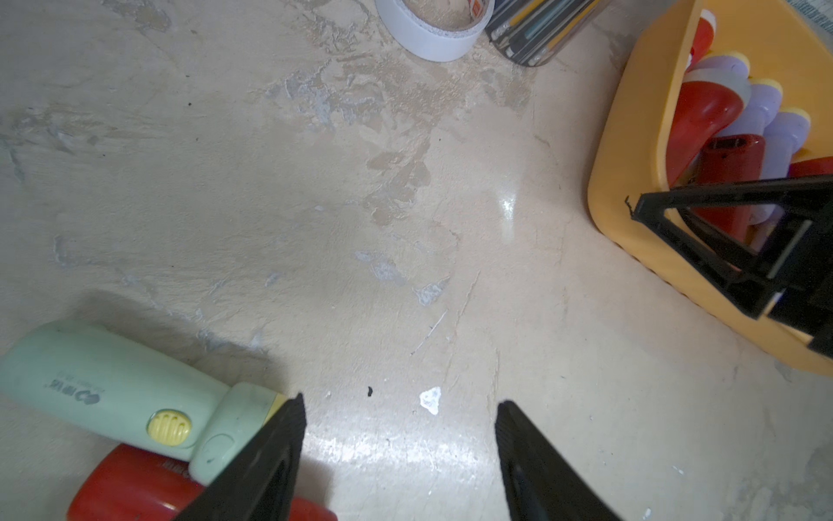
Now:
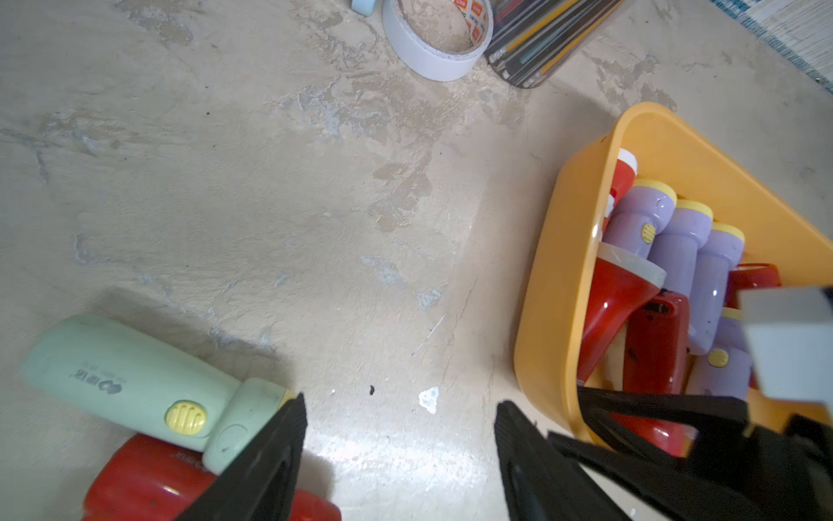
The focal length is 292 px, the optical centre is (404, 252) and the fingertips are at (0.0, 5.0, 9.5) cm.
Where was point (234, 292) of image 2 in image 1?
[222, 293]
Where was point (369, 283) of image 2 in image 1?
[365, 280]
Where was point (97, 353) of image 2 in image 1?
[74, 362]
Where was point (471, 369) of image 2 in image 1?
[475, 367]
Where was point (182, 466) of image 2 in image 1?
[168, 475]
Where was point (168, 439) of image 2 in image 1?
[152, 449]
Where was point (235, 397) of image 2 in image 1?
[222, 404]
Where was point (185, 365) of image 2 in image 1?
[169, 371]
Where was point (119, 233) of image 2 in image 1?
[101, 234]
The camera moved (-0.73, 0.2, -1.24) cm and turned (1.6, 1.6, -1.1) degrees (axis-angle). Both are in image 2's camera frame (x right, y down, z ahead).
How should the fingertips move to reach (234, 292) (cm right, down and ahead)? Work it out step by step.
Same point in image 1: (222, 293)
Lens distortion: small
Corrected for the turn = (222, 293) rotated by (-1.6, -1.6, 1.1) degrees = (209, 299)
Parallax in x = 209 − 234 = -25 px
Pixels from centre = 209 − 404 = -195 px
Depth = (focal length × move right − pixels from centre × move ahead) / parallax = (292 × (-0.73) − (-195) × (-1.24)) / (-25) = (-213.16 − 241.8) / (-25) = -454.96 / (-25) = 18.2 cm
Right of the camera ≈ -10.6 cm
Down from the camera ≈ 2.3 cm
From the fingertips = (right, down, depth) − fingertips = (-10.6, 2.3, 18.2) − (0.0, 5.0, 9.5) = (-10.6, -2.7, 8.7) cm
Between the fingers? no
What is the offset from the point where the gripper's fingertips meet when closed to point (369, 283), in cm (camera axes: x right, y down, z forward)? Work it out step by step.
Same point in image 1: (365, 280)
Lens distortion: small
Corrected for the turn = (365, 280) rotated by (-1.6, -1.6, 1.1) degrees = (356, 288)
Parallax in x = 356 − 369 = -13 px
Pixels from centre = 356 − 404 = -48 px
Depth = (focal length × move right − pixels from centre × move ahead) / parallax = (292 × (-0.73) − (-48) × (-1.24)) / (-13) = (-213.16 − 59.52) / (-13) = -272.68 / (-13) = 21.0 cm
Right of the camera = (x − centre x) × depth / focal length = (369 − 404) × 21.0 / 292 = -2.5 cm
Down from the camera = (y − centre y) × depth / focal length = (283 − 252) × 21.0 / 292 = 2.2 cm
From the fingertips = (right, down, depth) − fingertips = (-2.5, 2.2, 21.0) − (0.0, 5.0, 9.5) = (-2.5, -2.8, 11.5) cm
Between the fingers? no
